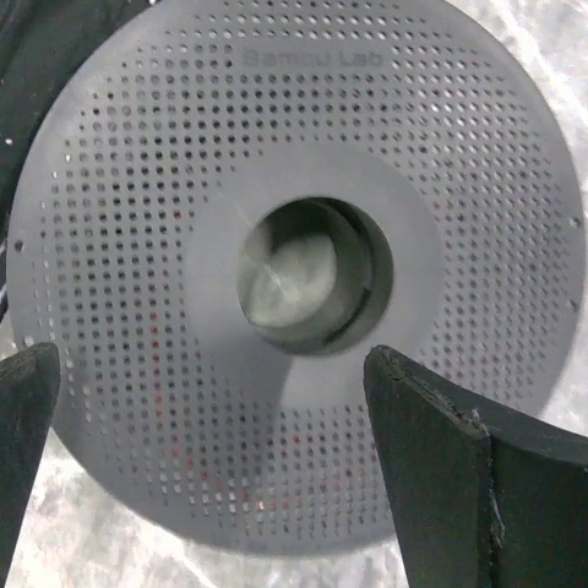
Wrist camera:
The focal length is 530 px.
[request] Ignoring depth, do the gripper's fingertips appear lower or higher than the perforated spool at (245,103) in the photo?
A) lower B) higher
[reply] A) lower
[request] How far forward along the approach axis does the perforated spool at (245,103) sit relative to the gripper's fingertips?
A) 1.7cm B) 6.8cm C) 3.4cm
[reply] B) 6.8cm
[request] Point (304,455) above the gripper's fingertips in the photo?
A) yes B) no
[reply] B) no
